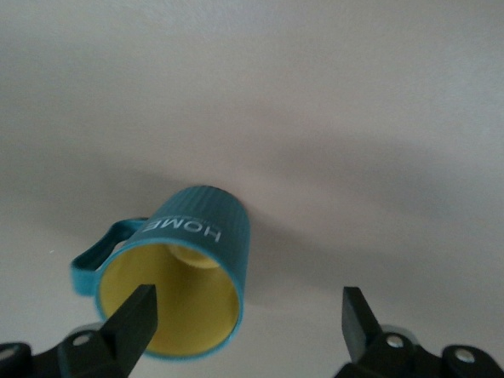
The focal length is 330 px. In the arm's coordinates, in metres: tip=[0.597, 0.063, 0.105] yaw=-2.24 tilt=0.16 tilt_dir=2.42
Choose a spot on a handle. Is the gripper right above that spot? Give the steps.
Handle: pixel (83, 266)
Spot straight below the gripper: (260, 213)
Error right in the picture ≈ -0.104 m
Error up in the picture ≈ -0.004 m
Picture right, in the arm's axes = (cos(yaw), sin(yaw)) = (cos(-2.24), sin(-2.24)) = (-0.620, -0.784)
Picture up, in the arm's axes = (-sin(yaw), cos(yaw)) = (0.784, -0.620)
Move = error right × picture right + error up × picture up = -0.104 × (-0.620, -0.784) + (-0.004) × (0.784, -0.620) = (0.061, 0.084) m
Target = tip + move = (0.597, 0.063) + (0.061, 0.084) = (0.658, 0.147) m
Length of the move = √(0.061² + 0.084²) = 0.104 m
Lined up (within 0.02 m)? 0.104 ≥ 0.02, so no
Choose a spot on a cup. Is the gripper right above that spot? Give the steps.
Cup: pixel (201, 235)
Spot straight below the gripper: (260, 213)
Error right in the picture ≈ -0.030 m
Error up in the picture ≈ 0.018 m, after correcting for the viewing angle (in raw pixels, the point is below the landing spot)
Picture right, in the arm's axes = (cos(yaw), sin(yaw)) = (cos(-2.24), sin(-2.24)) = (-0.620, -0.784)
Picture up, in the arm's axes = (-sin(yaw), cos(yaw)) = (0.784, -0.620)
Move = error right × picture right + error up × picture up = -0.030 × (-0.620, -0.784) + 0.018 × (0.784, -0.620) = (0.033, 0.012) m
Target = tip + move = (0.597, 0.063) + (0.033, 0.012) = (0.630, 0.075) m
Length of the move = √(0.033² + 0.012²) = 0.035 m
Lined up (within 0.02 m)? 0.035 ≥ 0.02, so no
